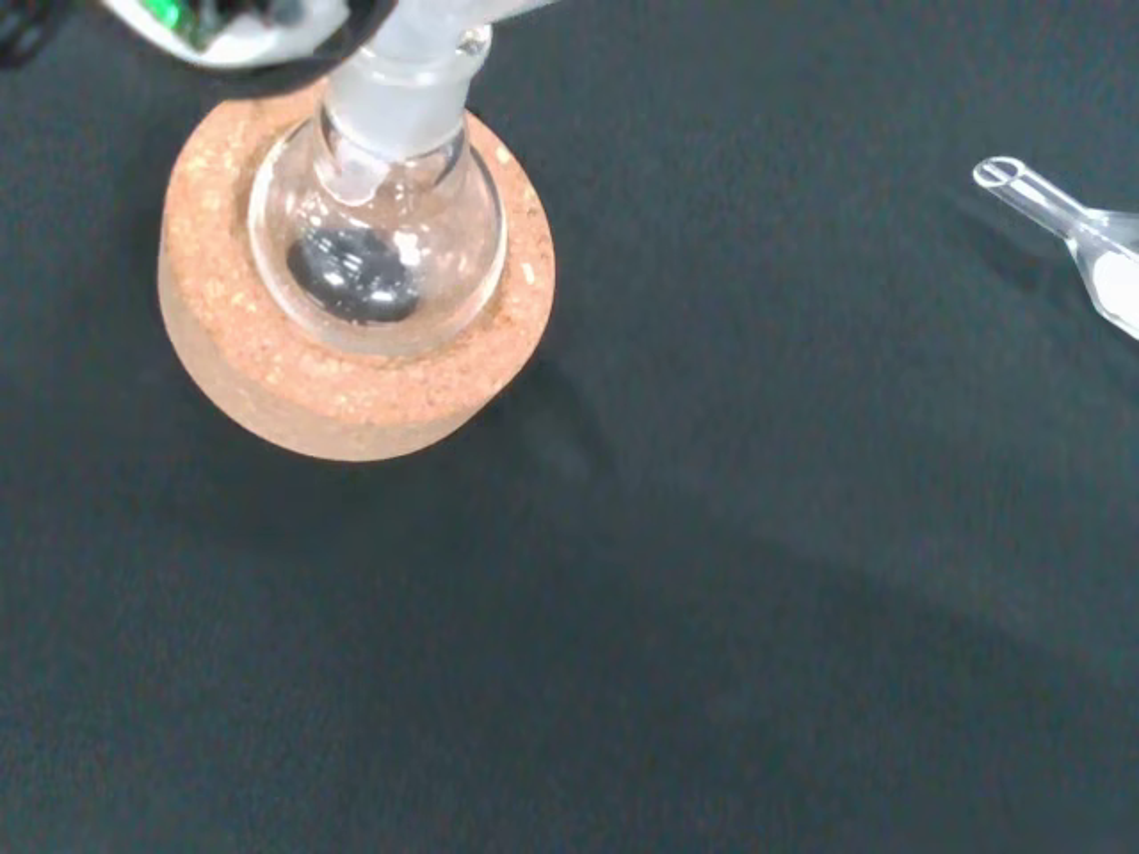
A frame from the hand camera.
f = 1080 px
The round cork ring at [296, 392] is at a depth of eight inches.
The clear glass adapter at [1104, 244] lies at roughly thirteen inches from the camera.
